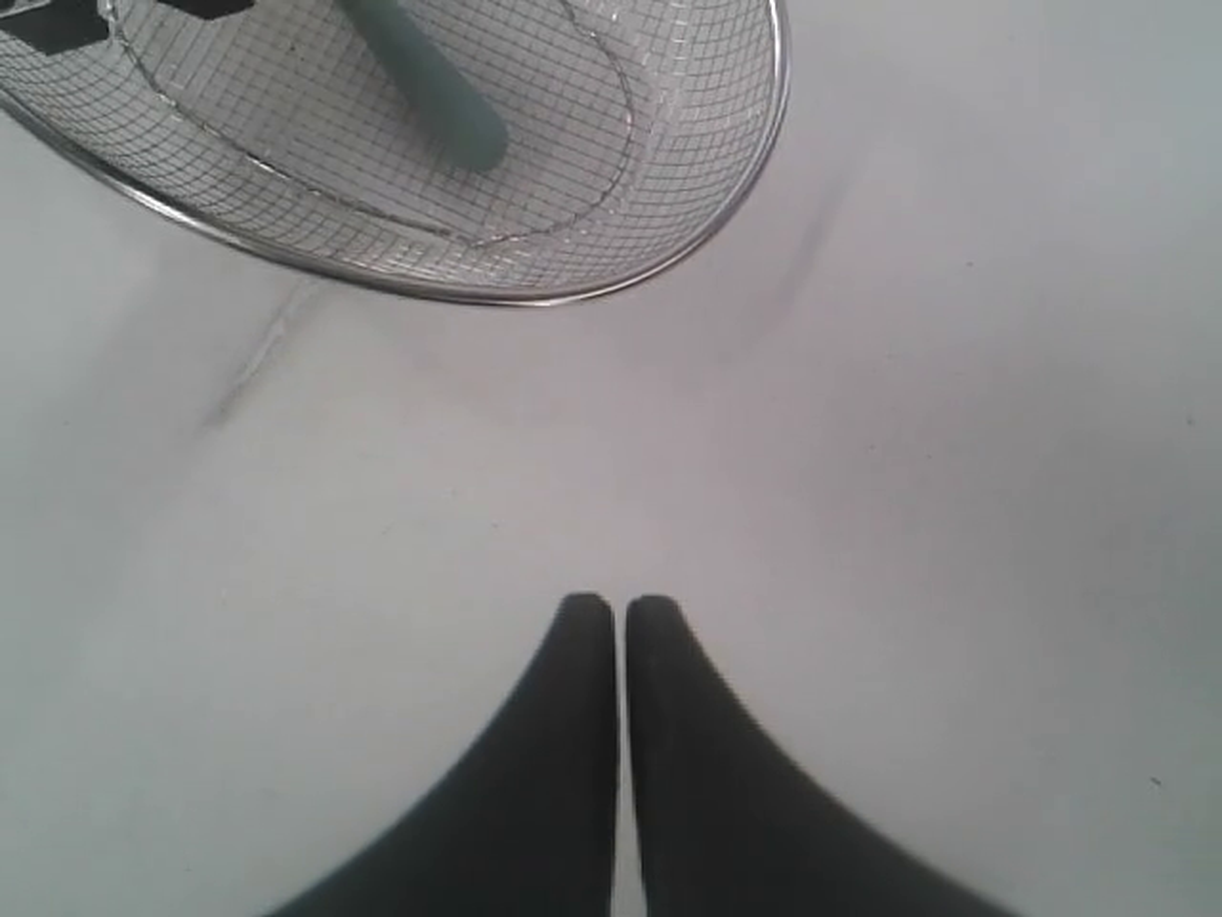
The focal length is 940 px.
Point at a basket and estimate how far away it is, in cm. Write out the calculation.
Position in the image: (755, 174)
Edges: (62, 153), (770, 153)
Apparent size = 770 − 62 = 708 px
Physical size ≈ 22.4 cm
Distance = focal length × physical size ÷ apparent size = 940 × 22.4 ÷ 708 = 29.7 cm
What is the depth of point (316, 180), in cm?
36.3
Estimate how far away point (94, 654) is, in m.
0.322
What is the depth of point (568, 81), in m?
0.383
